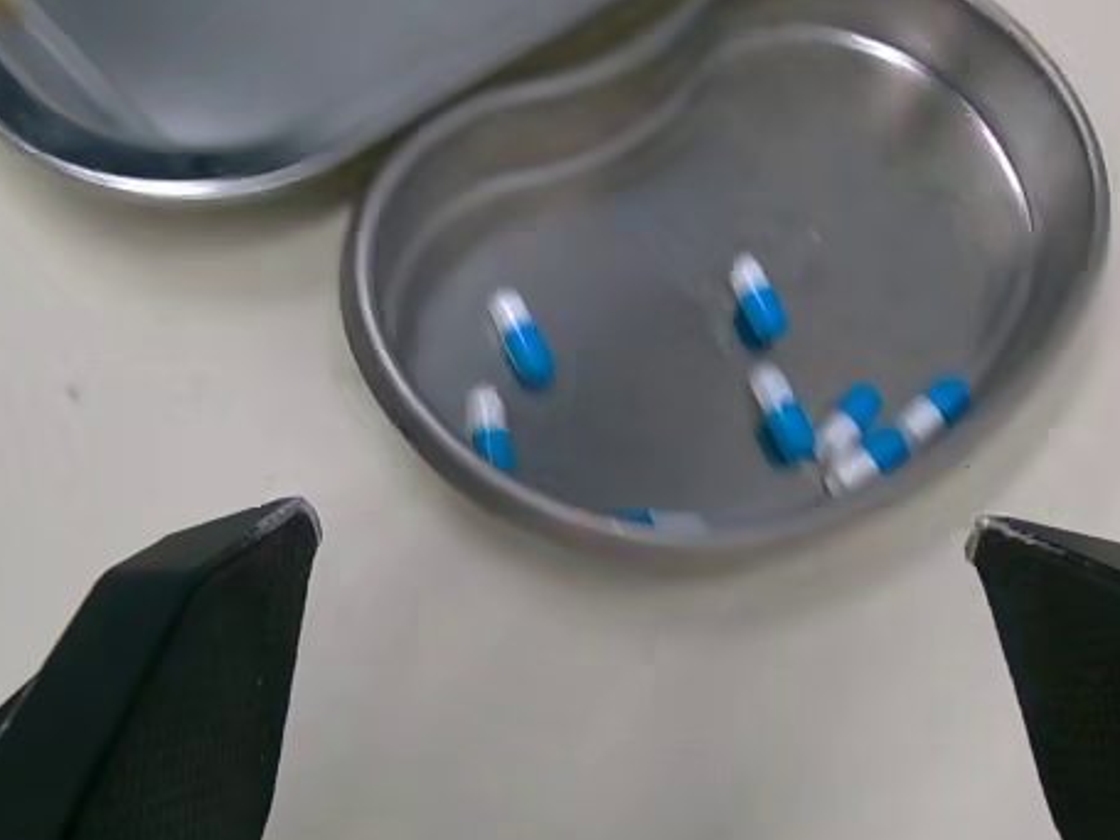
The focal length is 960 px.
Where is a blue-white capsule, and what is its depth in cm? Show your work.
Location: (530, 355)
Edges: (497, 292), (544, 387)
Apparent size = sqrt((544 - 497)**2 + (387 - 292)**2) = 106 px
Physical size ~ 2.3 cm
Depth = focal length * physical size / apparent size = 960 * 2.3 / 106 = 20.8 cm
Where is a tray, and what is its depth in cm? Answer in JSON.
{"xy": [835, 117], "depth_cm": 23.7}
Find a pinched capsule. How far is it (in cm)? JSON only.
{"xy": [786, 424], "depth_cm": 19.8}
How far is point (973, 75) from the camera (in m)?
0.235
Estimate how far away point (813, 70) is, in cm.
23.6
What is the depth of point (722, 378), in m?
0.204
